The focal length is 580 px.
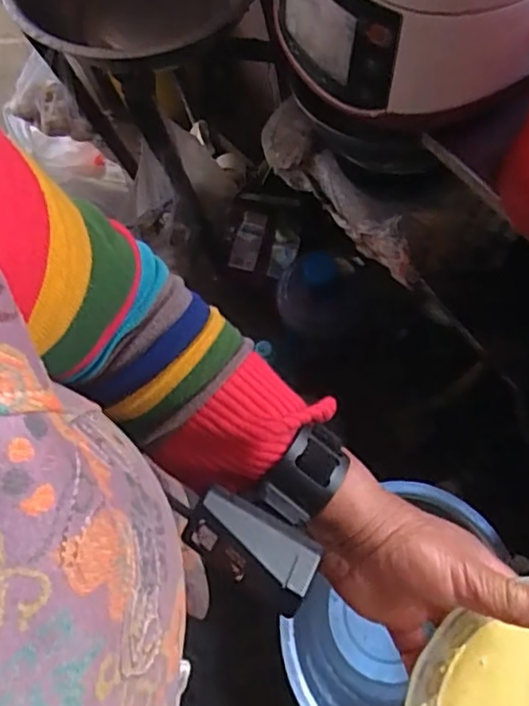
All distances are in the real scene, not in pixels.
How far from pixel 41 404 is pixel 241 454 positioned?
0.165 metres

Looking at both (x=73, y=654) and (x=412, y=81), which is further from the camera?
(x=412, y=81)

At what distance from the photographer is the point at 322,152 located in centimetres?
92.5

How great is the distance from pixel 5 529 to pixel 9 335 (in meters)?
0.054

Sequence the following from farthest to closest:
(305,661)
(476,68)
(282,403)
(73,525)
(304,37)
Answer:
(305,661) → (304,37) → (476,68) → (282,403) → (73,525)

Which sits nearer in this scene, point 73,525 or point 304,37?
point 73,525

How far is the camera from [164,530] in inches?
11.07

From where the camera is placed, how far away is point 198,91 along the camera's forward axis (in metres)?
1.356

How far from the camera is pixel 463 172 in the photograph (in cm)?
60.2

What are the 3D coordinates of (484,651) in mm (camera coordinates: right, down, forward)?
(126, 166, 350)

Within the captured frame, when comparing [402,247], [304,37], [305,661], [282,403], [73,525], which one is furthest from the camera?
[402,247]

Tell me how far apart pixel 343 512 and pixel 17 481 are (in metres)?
0.203

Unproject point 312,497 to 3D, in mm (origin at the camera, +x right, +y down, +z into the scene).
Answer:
(28, 77, 336)

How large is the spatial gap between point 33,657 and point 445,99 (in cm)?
50.7

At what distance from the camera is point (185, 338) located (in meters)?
0.327

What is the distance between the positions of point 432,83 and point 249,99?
3.100 ft

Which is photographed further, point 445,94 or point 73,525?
point 445,94

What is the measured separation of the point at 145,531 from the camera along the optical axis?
0.853ft

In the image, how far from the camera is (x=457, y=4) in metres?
0.415

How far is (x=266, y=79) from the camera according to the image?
126.2 centimetres

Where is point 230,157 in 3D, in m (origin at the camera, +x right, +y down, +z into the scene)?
(-0.074, -0.430, 1.241)

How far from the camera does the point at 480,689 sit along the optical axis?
347mm

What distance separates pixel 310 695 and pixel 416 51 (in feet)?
2.283
